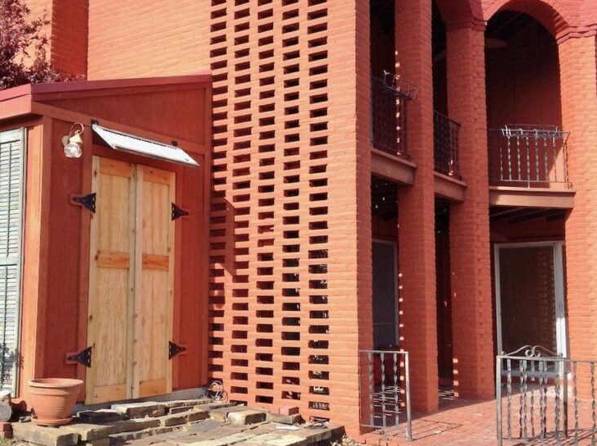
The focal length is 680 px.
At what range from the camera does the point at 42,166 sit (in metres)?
6.43

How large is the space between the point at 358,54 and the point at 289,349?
344cm

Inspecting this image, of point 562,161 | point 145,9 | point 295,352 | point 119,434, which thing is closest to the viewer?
point 119,434

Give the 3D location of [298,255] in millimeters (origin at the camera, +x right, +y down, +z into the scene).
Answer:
(-8, 368, 7680)

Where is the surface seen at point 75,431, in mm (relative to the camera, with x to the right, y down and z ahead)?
(-1944, 1816, 5765)

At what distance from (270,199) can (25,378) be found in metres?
3.41

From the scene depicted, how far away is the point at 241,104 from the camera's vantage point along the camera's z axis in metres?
8.46

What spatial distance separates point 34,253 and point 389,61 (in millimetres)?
7502

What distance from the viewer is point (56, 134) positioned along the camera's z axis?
21.6 feet

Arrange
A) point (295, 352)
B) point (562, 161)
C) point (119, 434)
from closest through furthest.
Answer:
point (119, 434) < point (295, 352) < point (562, 161)

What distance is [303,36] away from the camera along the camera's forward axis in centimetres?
791

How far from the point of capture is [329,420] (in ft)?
24.0

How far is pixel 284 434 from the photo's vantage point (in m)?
6.73

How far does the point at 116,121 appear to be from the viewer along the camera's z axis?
7.29m

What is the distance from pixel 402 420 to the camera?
8156 millimetres

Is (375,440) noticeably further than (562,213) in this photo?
No

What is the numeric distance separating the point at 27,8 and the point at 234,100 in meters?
3.80

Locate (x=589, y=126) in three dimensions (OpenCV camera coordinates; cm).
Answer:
(449, -149, 1083)

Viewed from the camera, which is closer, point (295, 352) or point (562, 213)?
point (295, 352)

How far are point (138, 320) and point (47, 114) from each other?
7.89 ft

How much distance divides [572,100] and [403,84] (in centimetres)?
337

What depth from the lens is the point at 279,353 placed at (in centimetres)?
774
